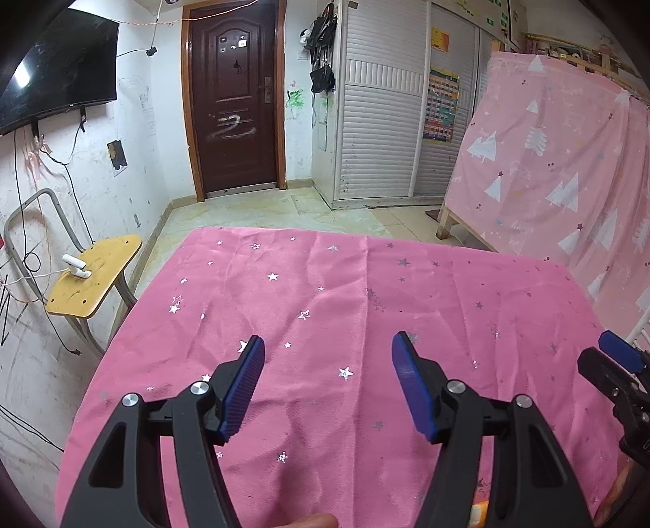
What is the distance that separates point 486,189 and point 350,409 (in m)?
1.56

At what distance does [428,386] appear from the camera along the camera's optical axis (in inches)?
3.08

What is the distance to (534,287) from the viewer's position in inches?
9.24

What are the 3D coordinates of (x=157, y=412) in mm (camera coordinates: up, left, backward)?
(-48, 60, -63)

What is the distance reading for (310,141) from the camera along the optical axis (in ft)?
6.91

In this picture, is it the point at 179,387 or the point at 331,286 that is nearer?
the point at 179,387

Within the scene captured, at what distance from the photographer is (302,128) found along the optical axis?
78.90 inches

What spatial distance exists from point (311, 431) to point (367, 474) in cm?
4.3

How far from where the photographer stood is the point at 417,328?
0.630ft

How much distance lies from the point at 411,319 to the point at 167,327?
0.21 m

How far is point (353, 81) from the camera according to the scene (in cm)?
133.1

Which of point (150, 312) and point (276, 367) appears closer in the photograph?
point (276, 367)

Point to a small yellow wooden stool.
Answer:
(94,280)

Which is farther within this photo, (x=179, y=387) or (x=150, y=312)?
(x=150, y=312)

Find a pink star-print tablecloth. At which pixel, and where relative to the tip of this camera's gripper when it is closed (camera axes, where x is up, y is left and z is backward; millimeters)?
(366,293), offset (20, -35, -90)

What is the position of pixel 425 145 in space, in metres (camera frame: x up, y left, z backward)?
(1.136, -0.854, -1.818)

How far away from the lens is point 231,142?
194.2 centimetres

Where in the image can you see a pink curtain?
(561, 171)

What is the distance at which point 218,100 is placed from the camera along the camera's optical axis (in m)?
1.65

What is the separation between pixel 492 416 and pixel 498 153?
1.59 meters
